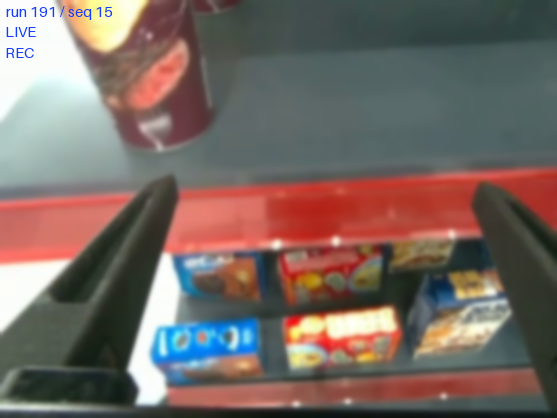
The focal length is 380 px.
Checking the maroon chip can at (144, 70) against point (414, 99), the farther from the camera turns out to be point (414, 99).
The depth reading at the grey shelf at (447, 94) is 26.0cm.
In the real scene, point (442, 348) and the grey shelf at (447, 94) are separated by 39.1cm, point to point.
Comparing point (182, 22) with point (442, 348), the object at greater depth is point (442, 348).
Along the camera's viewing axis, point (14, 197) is 22.6cm out.
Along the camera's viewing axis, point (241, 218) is 22.4cm out.
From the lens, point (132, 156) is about 23.7cm away.
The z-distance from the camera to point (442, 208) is 22.0cm.
